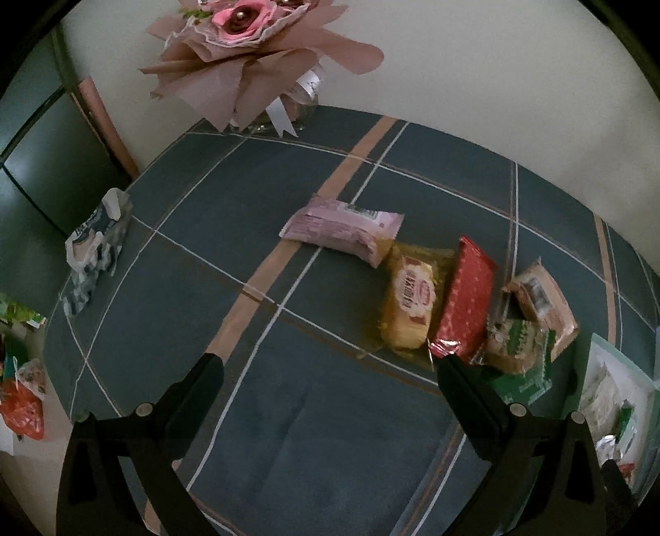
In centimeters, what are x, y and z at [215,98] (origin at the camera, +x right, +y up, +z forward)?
(-14.4, 23.4, 23.4)

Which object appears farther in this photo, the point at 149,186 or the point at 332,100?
the point at 332,100

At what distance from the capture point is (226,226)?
0.935ft

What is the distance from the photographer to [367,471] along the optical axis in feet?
0.535

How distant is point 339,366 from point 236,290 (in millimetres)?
127

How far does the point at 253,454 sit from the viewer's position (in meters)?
0.174

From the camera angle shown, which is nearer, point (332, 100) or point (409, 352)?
point (409, 352)

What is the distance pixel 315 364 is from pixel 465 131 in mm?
422

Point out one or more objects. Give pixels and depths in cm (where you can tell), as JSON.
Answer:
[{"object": "red bar", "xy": [466, 305], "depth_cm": 19.4}, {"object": "pink pack", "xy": [344, 229], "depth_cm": 22.6}, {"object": "pink paper flower bouquet", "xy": [255, 53]}, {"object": "tissue pack", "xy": [97, 251]}, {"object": "yellow cake pack", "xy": [408, 303], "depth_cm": 18.1}]

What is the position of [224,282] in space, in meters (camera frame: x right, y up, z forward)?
(-0.110, 0.001, 0.250)

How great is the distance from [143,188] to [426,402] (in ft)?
1.777

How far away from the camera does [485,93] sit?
0.250 metres

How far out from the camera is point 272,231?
274 mm

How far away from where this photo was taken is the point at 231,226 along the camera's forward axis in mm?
284

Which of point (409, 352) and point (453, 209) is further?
point (453, 209)

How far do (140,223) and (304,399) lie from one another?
360 mm

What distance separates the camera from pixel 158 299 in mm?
248

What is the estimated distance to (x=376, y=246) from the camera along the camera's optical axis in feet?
0.735
